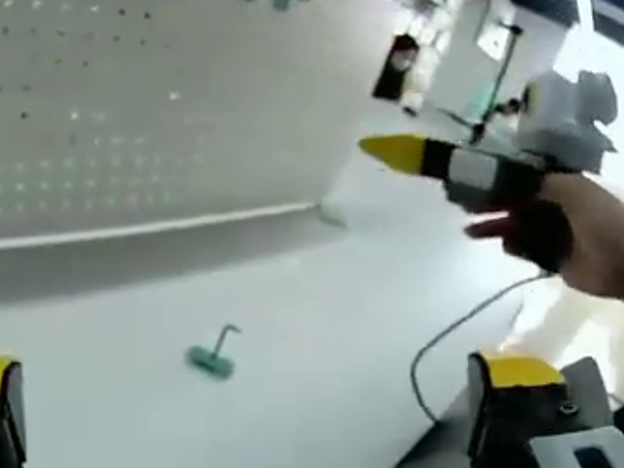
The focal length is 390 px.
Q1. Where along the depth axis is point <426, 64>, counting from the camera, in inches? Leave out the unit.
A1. 180.2

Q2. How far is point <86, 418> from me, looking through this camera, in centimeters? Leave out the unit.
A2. 24.4

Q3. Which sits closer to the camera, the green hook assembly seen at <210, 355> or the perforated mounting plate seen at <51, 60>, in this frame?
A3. perforated mounting plate

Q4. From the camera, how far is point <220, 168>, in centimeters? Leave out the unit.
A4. 47.6

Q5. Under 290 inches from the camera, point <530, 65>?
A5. Yes

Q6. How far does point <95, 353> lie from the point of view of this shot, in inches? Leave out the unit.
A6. 11.6

